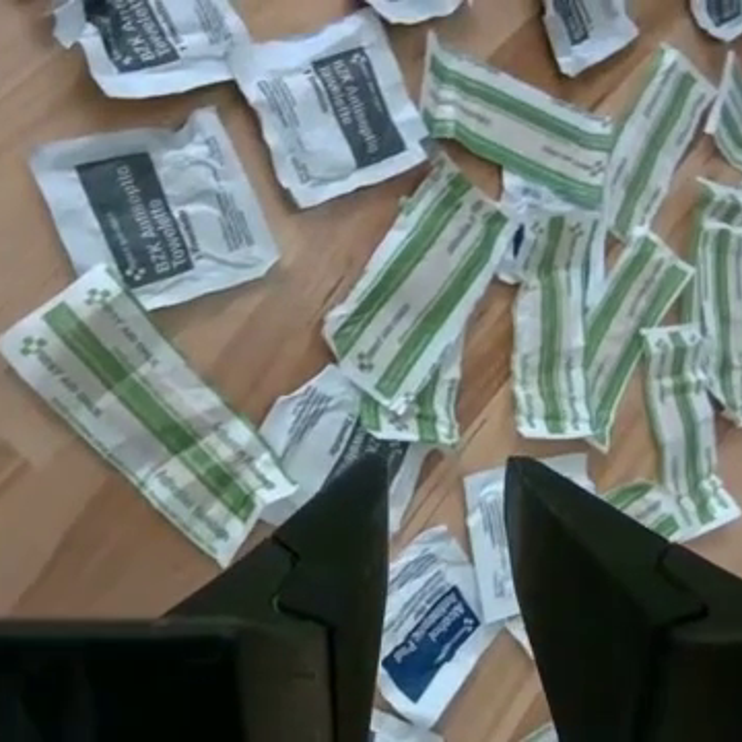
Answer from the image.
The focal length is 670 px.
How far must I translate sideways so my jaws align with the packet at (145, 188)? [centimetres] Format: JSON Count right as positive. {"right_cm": -7.8}
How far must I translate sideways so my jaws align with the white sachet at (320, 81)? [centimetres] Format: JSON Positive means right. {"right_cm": -3.1}
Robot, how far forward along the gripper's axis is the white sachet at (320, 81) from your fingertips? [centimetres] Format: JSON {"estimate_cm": 13.4}
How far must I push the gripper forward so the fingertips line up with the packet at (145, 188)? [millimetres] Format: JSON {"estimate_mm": 96}
